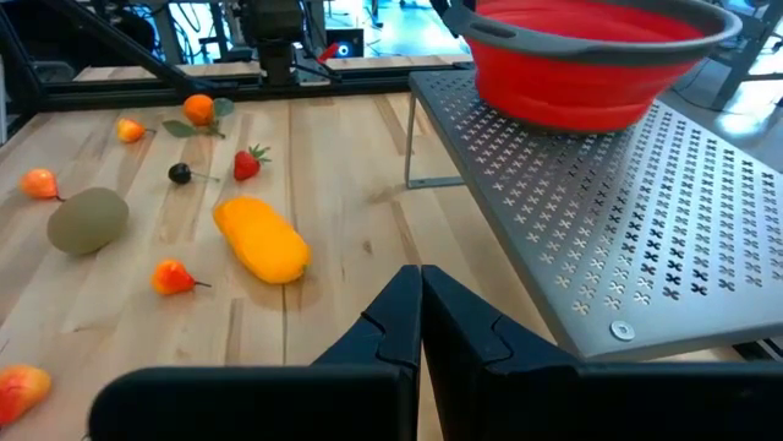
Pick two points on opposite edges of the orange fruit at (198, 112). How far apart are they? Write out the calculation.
Physical size ≈ 4.2 cm
Endpoints: (198, 94), (198, 125)
Size in the image = 125 - 94 = 31 px
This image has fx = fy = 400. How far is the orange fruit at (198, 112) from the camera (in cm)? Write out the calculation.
Depth = focal length × physical size / size in the image = 400 × 4.2 / 31 = 54.2 cm
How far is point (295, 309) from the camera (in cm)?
34.0
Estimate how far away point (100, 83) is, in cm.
64.2
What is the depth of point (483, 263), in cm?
38.8
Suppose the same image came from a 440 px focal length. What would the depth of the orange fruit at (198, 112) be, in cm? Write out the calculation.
Depth = focal length × physical size / size in the image = 440 × 4.2 / 31 = 59.6 cm
